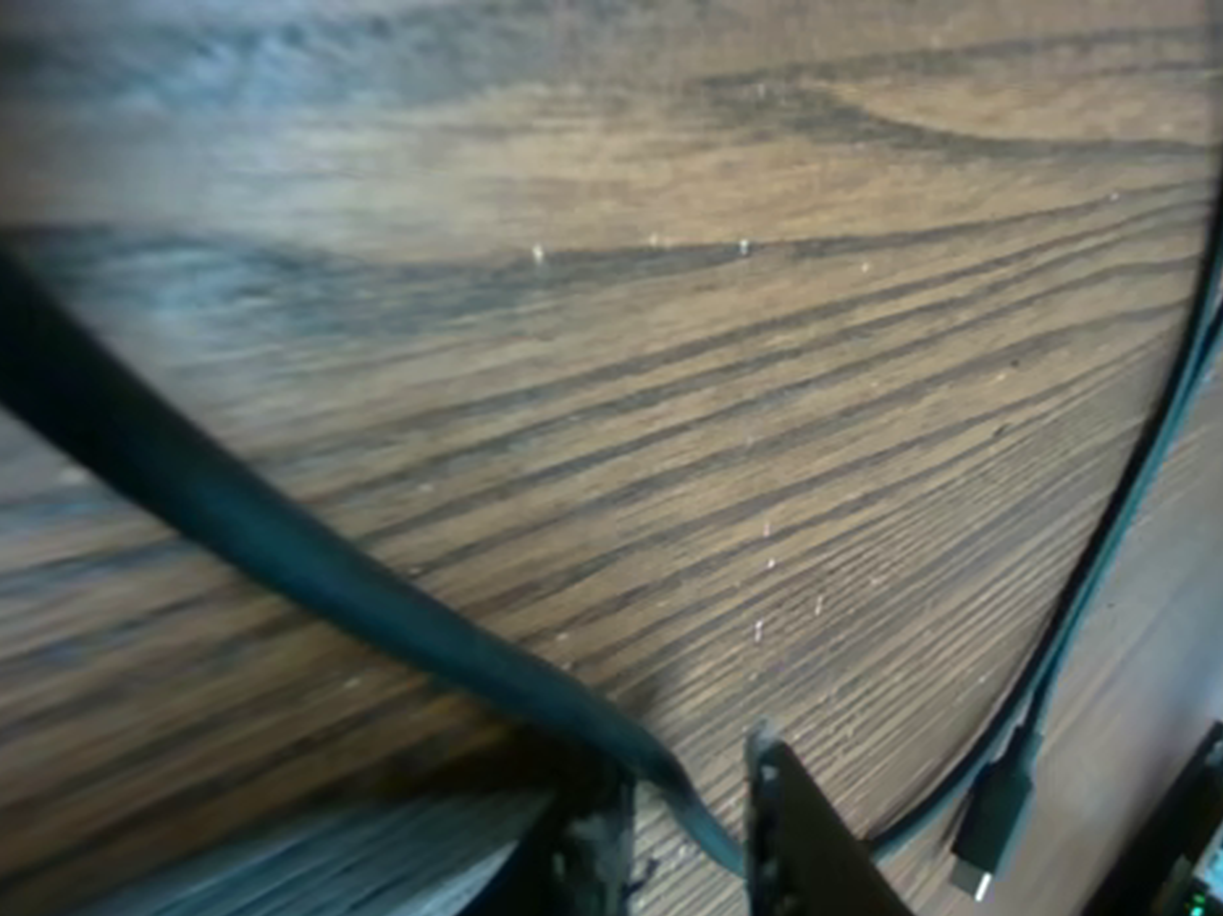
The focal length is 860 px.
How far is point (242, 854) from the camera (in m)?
0.068
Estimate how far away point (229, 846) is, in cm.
6.8
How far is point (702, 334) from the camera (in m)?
0.085
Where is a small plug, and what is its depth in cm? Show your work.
Location: (1001, 791)
Endpoints: (968, 892), (1022, 731)
Apparent size = √((1022 - 968)² + (892 - 731)²) = 170 px
Physical size ≈ 4.3 cm
Distance from the camera = focal length × physical size / apparent size = 860 × 4.3 / 170 = 21.8 cm
